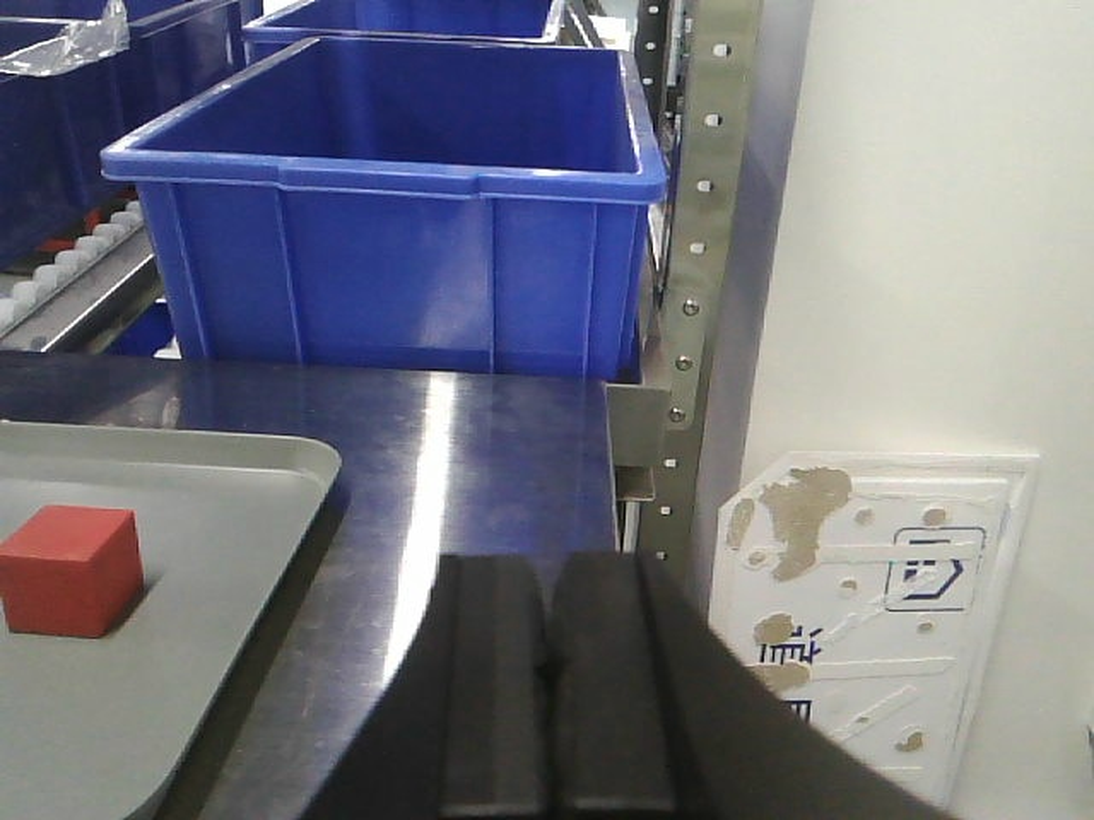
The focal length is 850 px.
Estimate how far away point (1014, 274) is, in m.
0.730
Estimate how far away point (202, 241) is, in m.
0.539
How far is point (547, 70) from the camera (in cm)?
88.2
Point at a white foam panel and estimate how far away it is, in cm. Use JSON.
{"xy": [889, 598], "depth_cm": 82.9}
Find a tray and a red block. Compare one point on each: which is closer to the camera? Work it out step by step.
Tray: pixel (282, 489), depth ≈ 41.0 cm
Red block: pixel (70, 571), depth ≈ 29.6 cm
Comparison: 29.6 < 41.0
Answer: red block
